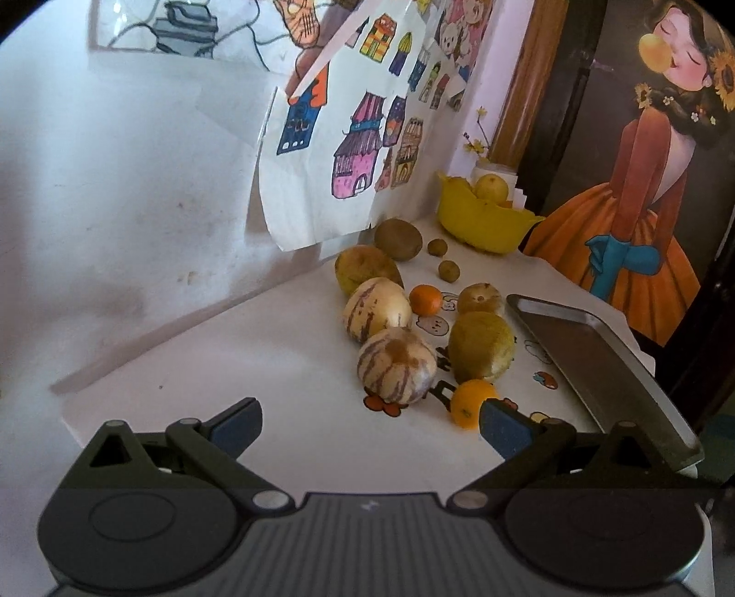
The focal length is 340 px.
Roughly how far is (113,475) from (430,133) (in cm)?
54.1

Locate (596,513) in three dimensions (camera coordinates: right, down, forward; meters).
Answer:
(0.043, 0.037, 0.046)

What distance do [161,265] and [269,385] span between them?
101 mm

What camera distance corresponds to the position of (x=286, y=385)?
8.07 inches

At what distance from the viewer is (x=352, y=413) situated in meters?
0.20

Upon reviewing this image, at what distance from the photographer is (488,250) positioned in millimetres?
585

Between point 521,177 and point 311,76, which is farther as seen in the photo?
point 521,177

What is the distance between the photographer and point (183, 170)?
15.9 centimetres

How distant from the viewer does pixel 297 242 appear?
0.829 feet

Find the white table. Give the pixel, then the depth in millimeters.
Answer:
(257, 368), 208 millimeters

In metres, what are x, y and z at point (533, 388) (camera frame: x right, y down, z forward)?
(0.149, 0.063, 0.282)

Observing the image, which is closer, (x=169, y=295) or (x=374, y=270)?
(x=169, y=295)

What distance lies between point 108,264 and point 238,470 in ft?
0.47

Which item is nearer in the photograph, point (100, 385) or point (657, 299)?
point (100, 385)

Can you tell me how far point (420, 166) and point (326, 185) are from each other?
0.26 metres

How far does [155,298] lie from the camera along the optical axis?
0.18 metres

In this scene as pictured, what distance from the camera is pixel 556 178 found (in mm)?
771

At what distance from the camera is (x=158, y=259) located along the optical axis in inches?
6.79

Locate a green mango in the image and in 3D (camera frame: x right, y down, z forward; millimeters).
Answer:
[481,347], at (80, 20, 235)
